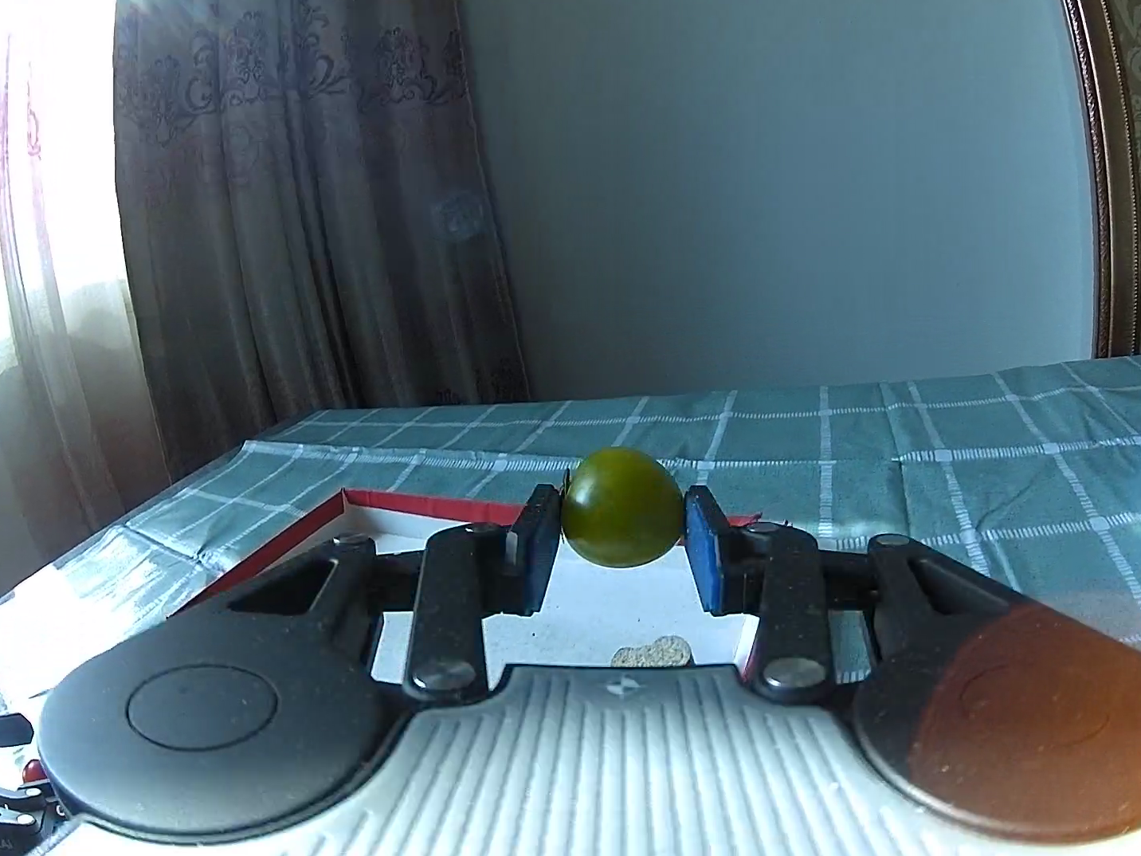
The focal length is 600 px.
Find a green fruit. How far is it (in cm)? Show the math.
Pixel: (625, 507)
Edge pixels: (622, 448), (622, 567)
Size in the image = 567 - 448 = 119 px
Real size ≈ 2.8 cm
Depth = focal length · real size / size in the image = 600 · 2.8 / 119 = 14.1 cm
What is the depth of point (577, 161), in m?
1.206
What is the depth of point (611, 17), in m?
1.067
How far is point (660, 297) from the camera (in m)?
1.205
